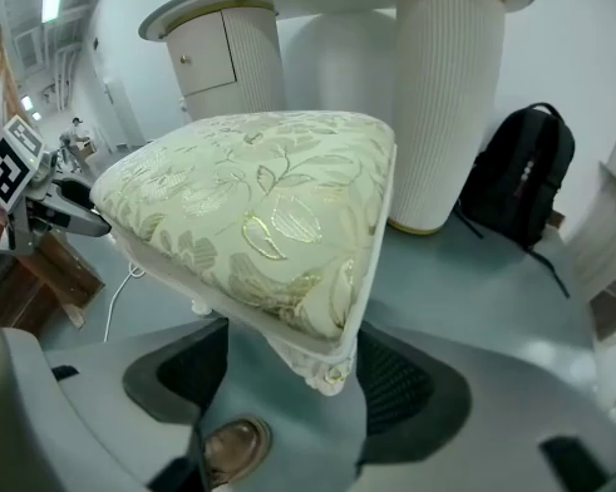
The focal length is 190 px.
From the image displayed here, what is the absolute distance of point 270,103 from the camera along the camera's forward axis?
0.542 meters

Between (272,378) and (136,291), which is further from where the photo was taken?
(136,291)

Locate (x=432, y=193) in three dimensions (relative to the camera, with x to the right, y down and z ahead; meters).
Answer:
(0.347, -0.139, 0.474)

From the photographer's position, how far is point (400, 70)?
1.173ft

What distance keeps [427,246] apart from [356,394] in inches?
18.57

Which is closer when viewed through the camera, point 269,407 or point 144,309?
point 269,407

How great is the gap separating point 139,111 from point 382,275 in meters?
2.778

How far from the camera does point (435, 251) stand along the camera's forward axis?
21.94 inches

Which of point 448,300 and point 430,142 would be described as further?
point 448,300

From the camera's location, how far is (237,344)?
42.4cm

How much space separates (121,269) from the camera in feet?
1.797

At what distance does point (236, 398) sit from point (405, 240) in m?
0.640

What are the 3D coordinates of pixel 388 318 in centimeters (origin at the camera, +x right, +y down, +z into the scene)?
(20.3, 18.2, 45.3)

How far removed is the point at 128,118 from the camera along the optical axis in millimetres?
1553

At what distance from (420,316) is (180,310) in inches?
25.66

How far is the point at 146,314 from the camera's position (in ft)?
1.477

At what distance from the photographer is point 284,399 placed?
0.347 meters
